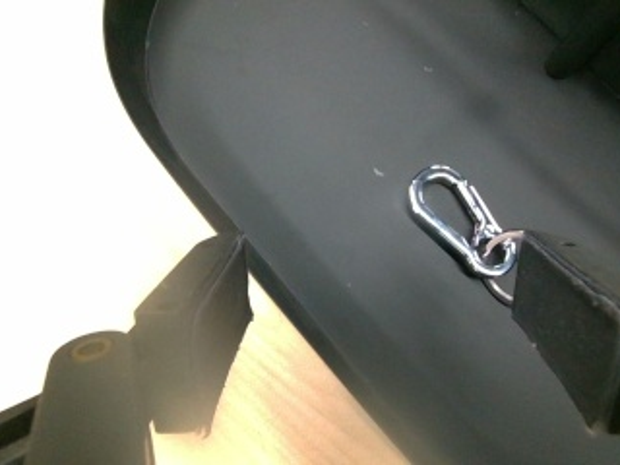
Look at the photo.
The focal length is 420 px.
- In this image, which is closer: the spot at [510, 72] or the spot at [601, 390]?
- the spot at [601, 390]
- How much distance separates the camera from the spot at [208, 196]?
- 6.8 in
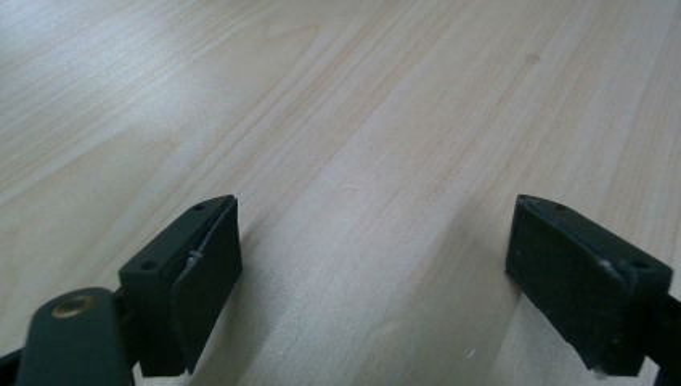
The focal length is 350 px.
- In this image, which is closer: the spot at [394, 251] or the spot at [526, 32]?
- the spot at [394, 251]
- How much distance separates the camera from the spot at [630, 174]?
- 4.8 in
